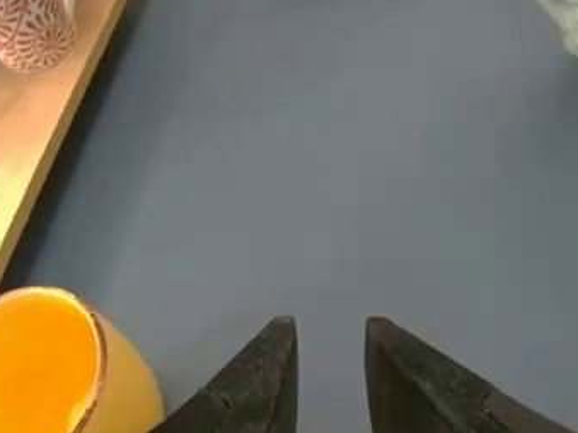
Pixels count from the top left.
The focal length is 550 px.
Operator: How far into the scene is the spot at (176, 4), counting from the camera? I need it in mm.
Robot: 529 mm.
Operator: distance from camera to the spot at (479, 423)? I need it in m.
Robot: 0.064 m.
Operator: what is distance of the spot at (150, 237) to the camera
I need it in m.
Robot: 0.391 m.
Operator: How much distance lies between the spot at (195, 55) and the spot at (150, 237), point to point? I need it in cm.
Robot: 18.2 cm.
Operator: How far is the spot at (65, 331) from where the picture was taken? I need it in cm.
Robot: 27.1 cm.
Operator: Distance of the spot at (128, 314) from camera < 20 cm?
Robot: No.
